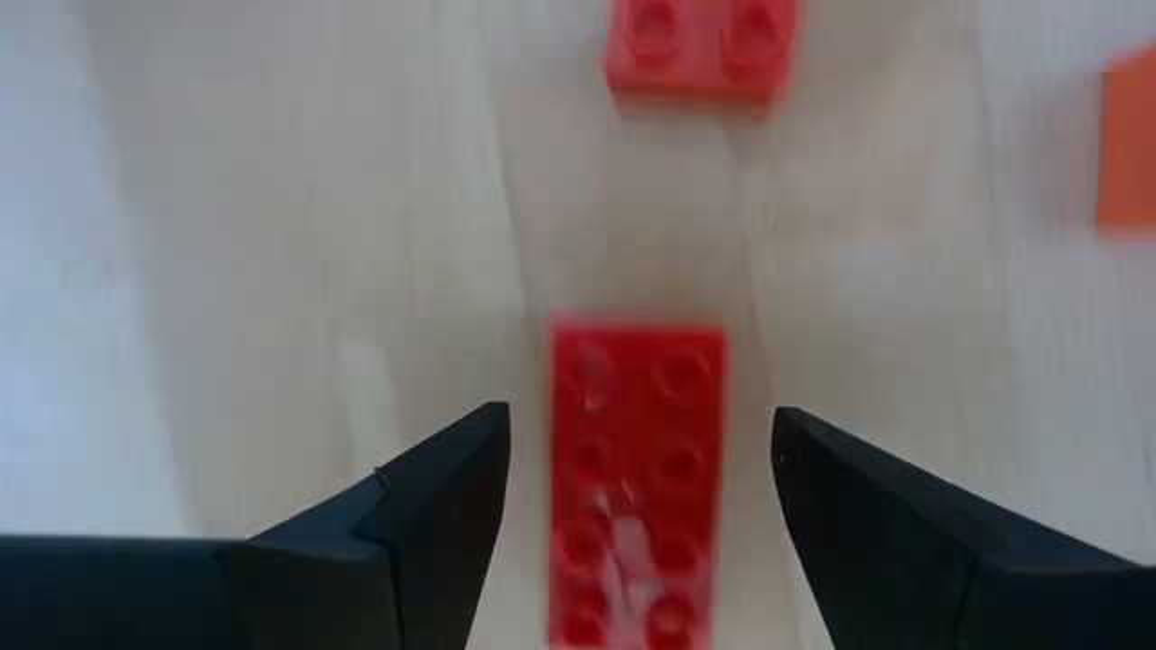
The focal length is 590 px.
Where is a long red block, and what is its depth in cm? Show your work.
Position in the image: (636, 479)
Edges: (552, 485), (718, 486)
Apparent span = sqrt((718 - 552)^2 + (486 - 485)^2) = 166 px
Real span ≈ 2.9 cm
Depth = focal length * real span / apparent span = 590 * 2.9 / 166 = 10.3 cm
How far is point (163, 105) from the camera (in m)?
0.13
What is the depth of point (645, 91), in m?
0.11
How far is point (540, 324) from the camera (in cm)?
12.5
